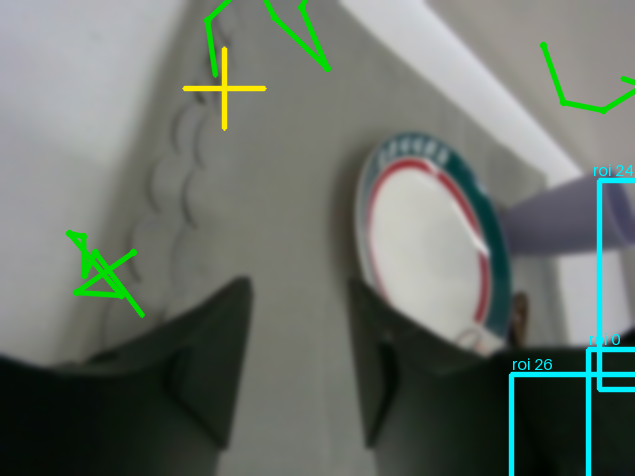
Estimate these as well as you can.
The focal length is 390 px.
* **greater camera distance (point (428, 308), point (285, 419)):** point (428, 308)
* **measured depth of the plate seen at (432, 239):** 33.2 centimetres
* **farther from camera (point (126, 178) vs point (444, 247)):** point (444, 247)
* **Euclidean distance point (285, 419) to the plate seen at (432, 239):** 19.4 centimetres
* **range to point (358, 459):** 23.8 centimetres
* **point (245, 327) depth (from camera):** 14.4 centimetres
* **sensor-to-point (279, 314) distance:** 22.6 centimetres
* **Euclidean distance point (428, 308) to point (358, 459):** 12.3 centimetres
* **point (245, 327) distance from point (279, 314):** 8.2 centimetres
